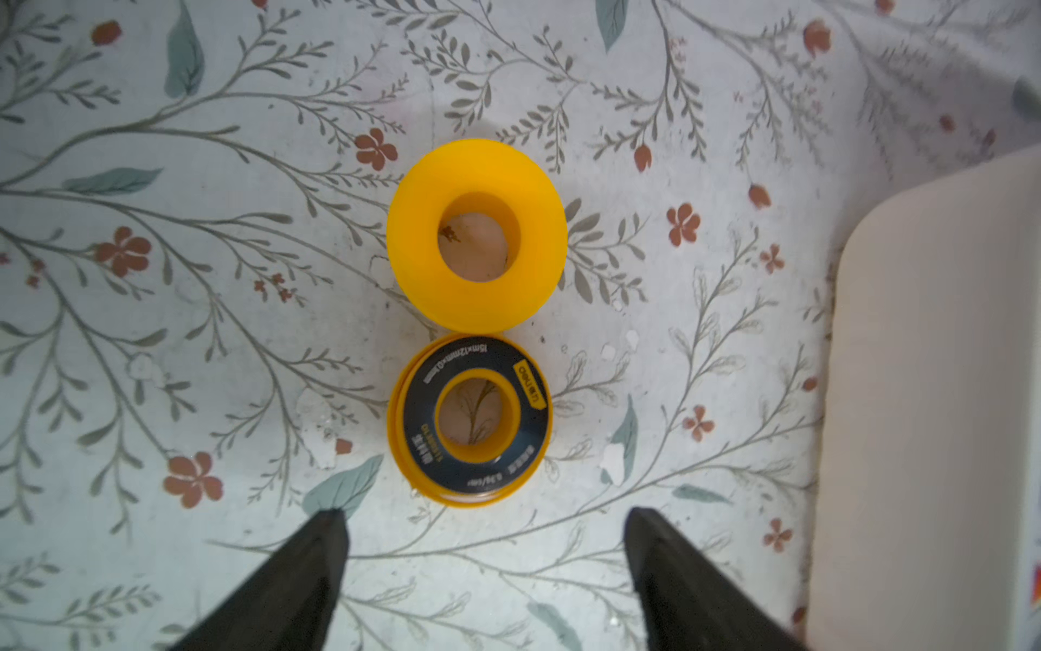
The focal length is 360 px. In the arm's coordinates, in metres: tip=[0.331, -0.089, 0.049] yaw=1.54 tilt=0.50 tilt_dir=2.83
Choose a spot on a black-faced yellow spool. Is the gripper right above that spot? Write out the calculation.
Black-faced yellow spool: pixel (528, 417)
Going straight down, the gripper lands at: (483, 485)
Gap right in the picture ≈ 0.016 m
Gap up in the picture ≈ 0.020 m
Picture right, in the arm's axes = (cos(yaw), sin(yaw)) = (cos(1.54), sin(1.54)) = (0.031, 1.000)
Picture up, in the arm's axes = (-sin(yaw), cos(yaw)) = (-1.000, 0.031)
Move = gap right × picture right + gap up × picture up = 0.016 × (0.031, 1.000) + 0.020 × (-1.000, 0.031) = (-0.020, 0.017) m
New position = tip + move = (0.331, -0.089) + (-0.020, 0.017) = (0.311, -0.072) m
Distance to move = √((-0.020)² + 0.017²) = 0.026 m
Lined up (within 0.02 m)? 0.026 ≥ 0.02, so no
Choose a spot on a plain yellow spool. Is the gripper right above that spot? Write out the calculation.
Plain yellow spool: pixel (535, 237)
Going straight down, the gripper lands at: (483, 485)
Gap right in the picture ≈ 0.017 m
Gap up in the picture ≈ 0.077 m
Picture right, in the arm's axes = (cos(yaw), sin(yaw)) = (cos(1.54), sin(1.54)) = (0.031, 1.000)
Picture up, in the arm's axes = (-sin(yaw), cos(yaw)) = (-1.000, 0.031)
Move = gap right × picture right + gap up × picture up = 0.017 × (0.031, 1.000) + 0.077 × (-1.000, 0.031) = (-0.076, 0.019) m
New position = tip + move = (0.331, -0.089) + (-0.076, 0.019) = (0.255, -0.070) m
Distance to move = √((-0.076)² + 0.019²) = 0.078 m
Lined up (within 0.02 m)? 0.078 ≥ 0.02, so no
